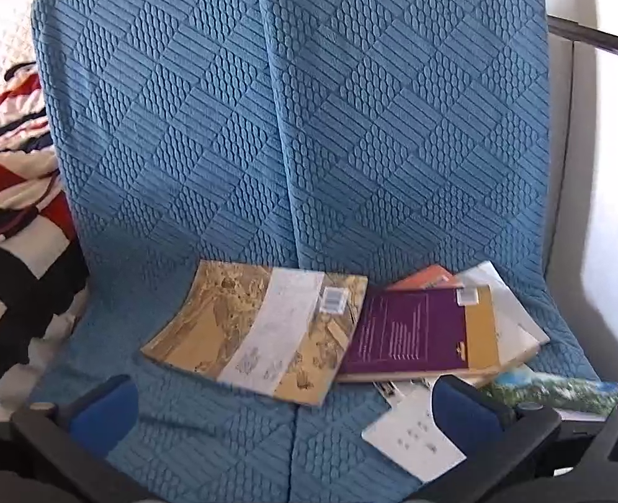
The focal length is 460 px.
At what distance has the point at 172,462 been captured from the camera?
473mm

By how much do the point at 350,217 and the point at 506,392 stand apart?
27.1cm

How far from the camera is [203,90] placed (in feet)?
1.745

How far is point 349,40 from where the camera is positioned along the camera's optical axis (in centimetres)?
47.3

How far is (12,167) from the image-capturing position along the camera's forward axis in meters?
0.687

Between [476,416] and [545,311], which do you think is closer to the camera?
[476,416]

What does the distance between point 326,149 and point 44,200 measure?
46.8 centimetres

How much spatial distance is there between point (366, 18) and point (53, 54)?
422 millimetres

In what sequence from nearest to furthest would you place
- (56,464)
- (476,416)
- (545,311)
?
(56,464), (476,416), (545,311)

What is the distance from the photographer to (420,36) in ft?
1.536

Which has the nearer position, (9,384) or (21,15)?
(9,384)

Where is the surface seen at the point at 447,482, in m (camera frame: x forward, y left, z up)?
(0.064, -0.022, -0.036)

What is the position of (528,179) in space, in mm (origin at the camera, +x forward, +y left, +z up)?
(520, -270, 92)

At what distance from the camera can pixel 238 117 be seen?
21.24 inches

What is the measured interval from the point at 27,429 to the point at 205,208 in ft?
1.759

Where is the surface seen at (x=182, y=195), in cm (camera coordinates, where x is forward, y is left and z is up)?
(58.9, 16.5, 7.5)

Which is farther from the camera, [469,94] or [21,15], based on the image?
[21,15]

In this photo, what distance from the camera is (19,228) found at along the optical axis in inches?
23.90

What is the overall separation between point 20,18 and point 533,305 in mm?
1896

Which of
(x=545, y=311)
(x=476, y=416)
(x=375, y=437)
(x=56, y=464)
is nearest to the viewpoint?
(x=56, y=464)

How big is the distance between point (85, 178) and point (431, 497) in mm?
642

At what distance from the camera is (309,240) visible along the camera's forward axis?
0.560 meters

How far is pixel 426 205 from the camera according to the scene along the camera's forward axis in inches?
21.28
